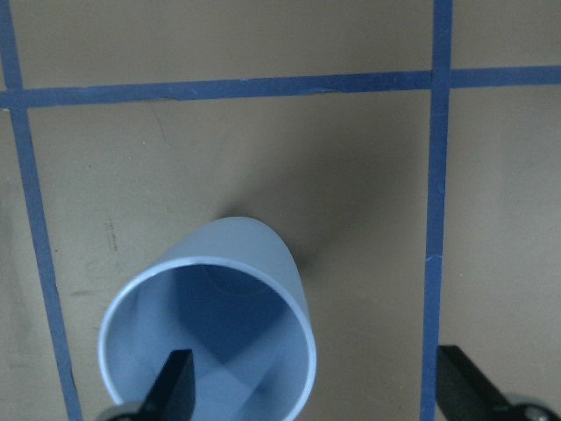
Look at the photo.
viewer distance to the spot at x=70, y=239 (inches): 9.7
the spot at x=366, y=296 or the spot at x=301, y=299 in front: spot at x=301, y=299
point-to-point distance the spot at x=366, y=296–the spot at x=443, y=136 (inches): 4.1
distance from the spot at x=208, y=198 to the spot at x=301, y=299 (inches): 4.1
